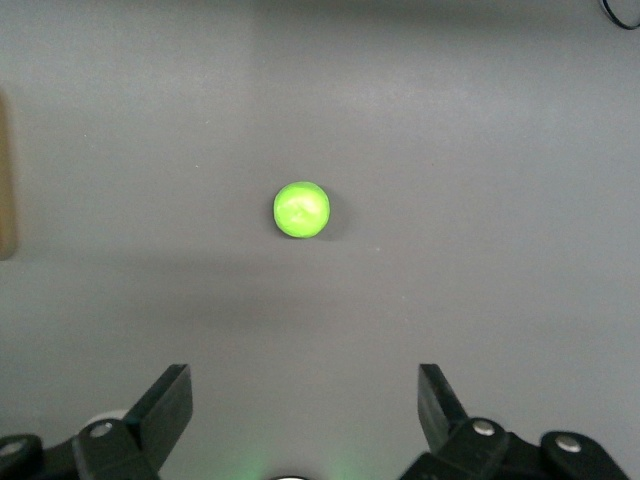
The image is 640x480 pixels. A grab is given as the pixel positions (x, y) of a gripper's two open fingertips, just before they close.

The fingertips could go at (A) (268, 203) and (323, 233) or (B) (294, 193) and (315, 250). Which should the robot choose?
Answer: A

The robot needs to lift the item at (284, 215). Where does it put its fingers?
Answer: [[272, 195], [331, 223]]

